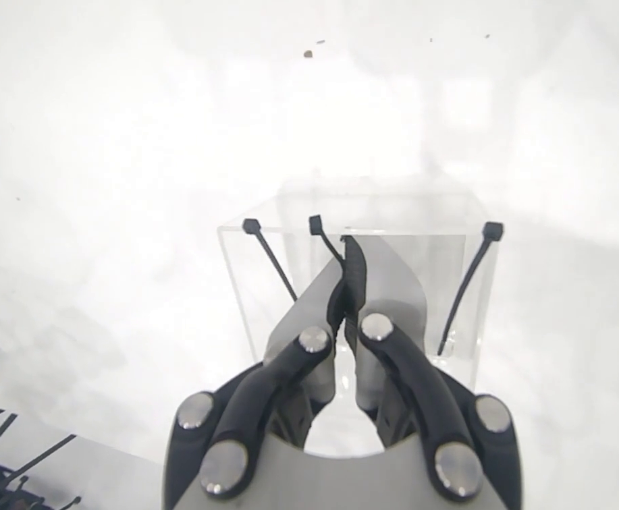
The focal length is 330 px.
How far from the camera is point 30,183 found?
0.196m

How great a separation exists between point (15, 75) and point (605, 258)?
274mm

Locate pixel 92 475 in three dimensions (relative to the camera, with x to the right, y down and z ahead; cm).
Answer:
(-170.9, 179.4, 270.8)

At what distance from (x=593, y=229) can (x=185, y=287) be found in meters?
0.205

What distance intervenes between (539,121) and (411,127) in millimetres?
43

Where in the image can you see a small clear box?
[240, 297]

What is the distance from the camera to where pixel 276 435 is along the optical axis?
0.073 meters

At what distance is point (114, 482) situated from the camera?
2.647 metres

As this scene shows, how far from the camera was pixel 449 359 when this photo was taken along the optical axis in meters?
0.153

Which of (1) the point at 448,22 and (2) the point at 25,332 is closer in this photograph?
(1) the point at 448,22

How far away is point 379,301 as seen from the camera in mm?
94

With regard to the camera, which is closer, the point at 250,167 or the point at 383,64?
the point at 383,64

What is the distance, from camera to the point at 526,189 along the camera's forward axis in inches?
4.16

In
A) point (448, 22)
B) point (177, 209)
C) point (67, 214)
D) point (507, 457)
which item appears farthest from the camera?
point (67, 214)

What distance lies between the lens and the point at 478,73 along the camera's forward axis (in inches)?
3.74

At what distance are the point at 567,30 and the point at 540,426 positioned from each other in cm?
18.8

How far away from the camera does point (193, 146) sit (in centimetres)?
14.7

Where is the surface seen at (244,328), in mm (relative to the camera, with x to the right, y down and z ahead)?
(-35, 45, 193)
